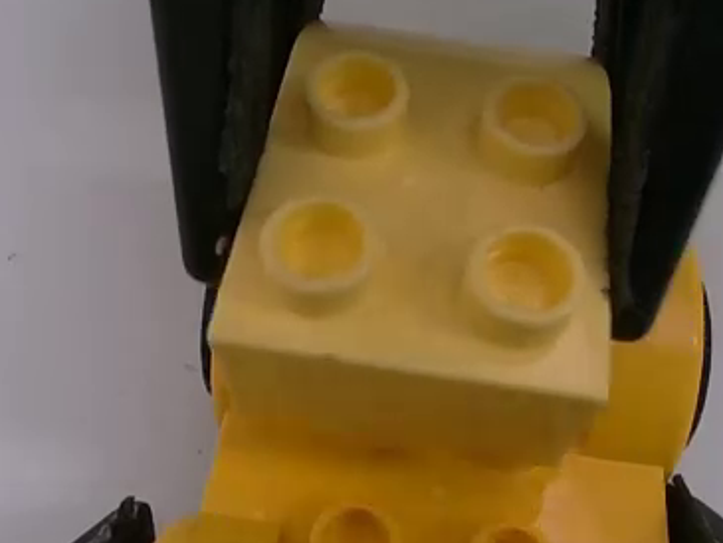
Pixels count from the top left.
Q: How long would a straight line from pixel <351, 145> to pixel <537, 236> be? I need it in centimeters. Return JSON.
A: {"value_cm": 2.0}
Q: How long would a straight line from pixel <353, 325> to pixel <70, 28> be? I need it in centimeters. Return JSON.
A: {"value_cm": 11.7}
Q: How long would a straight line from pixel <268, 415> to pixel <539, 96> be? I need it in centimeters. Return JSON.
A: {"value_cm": 4.3}
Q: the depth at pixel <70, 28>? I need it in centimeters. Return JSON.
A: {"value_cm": 15.7}
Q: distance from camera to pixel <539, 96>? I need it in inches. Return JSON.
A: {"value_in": 3.0}
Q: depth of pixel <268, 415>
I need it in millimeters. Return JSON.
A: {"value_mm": 83}
